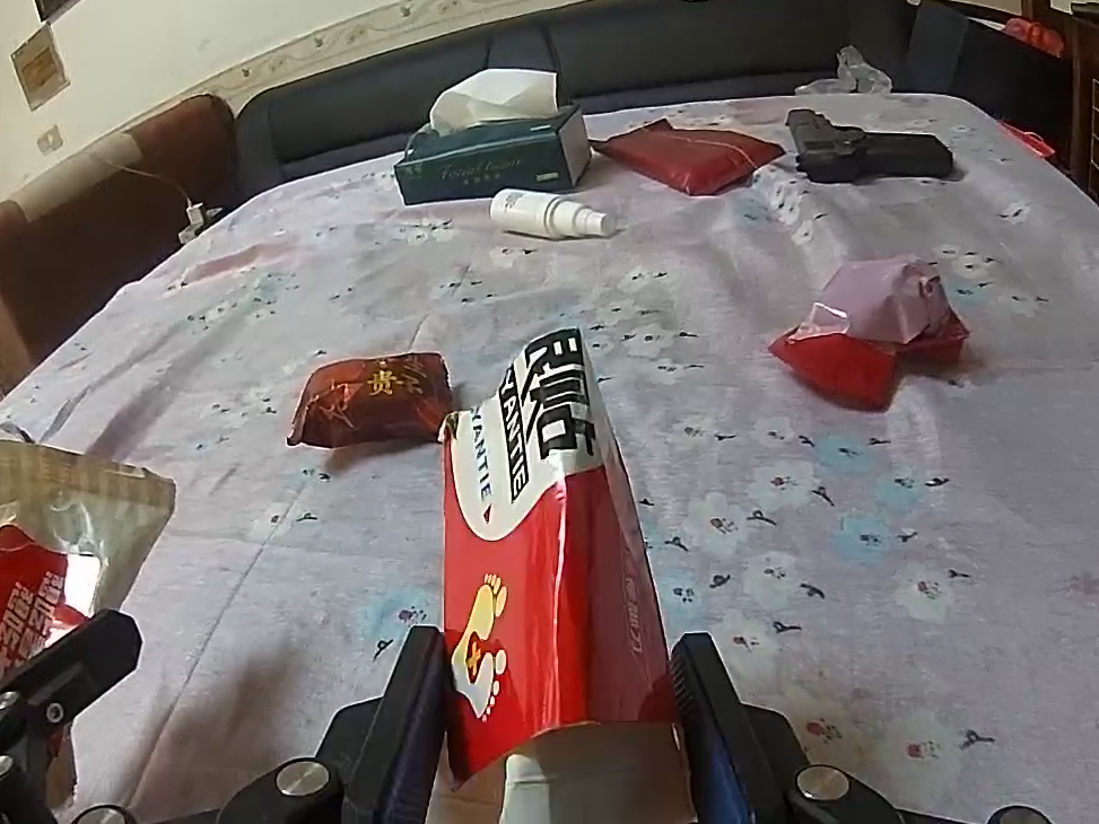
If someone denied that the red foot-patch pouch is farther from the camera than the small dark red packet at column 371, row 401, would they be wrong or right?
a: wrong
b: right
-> b
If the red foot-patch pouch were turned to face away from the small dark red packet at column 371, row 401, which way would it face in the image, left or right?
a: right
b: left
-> a
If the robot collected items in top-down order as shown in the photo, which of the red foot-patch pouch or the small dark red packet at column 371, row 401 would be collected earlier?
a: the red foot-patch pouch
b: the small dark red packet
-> b
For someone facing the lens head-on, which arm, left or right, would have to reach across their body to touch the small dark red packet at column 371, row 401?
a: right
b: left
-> b
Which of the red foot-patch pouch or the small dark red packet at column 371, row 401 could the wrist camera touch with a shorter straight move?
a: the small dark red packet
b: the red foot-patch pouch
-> b
